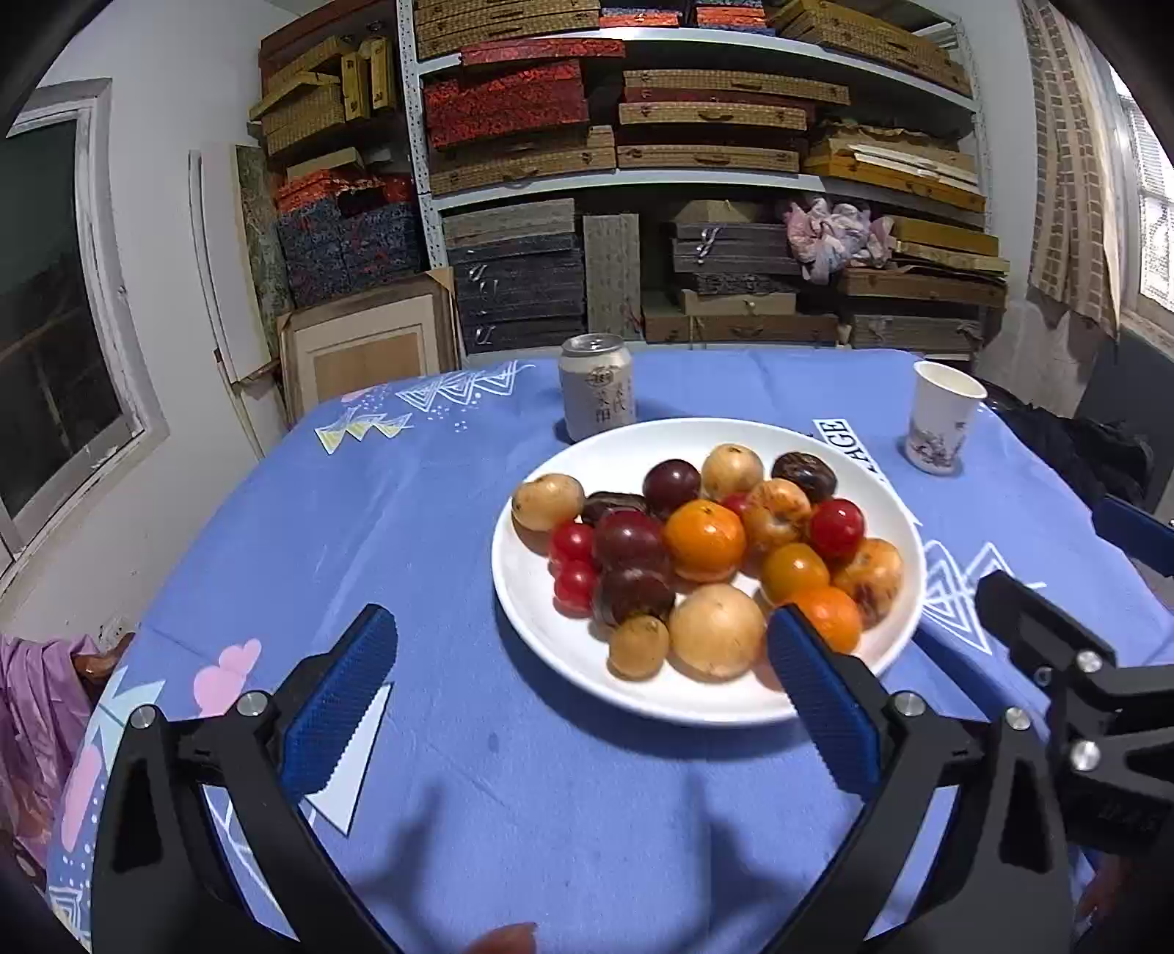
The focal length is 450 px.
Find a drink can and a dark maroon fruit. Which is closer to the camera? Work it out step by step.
Drink can: at (596, 362), depth ≈ 35.8 cm
Dark maroon fruit: at (674, 481), depth ≈ 27.4 cm
Compare the depths: 27.4 < 35.8
Answer: dark maroon fruit
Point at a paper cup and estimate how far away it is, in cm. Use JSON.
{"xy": [947, 395], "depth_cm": 26.6}
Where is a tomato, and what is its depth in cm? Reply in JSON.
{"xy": [837, 521], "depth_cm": 20.0}
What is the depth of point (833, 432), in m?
0.38
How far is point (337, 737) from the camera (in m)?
0.07
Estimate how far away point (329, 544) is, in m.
0.32
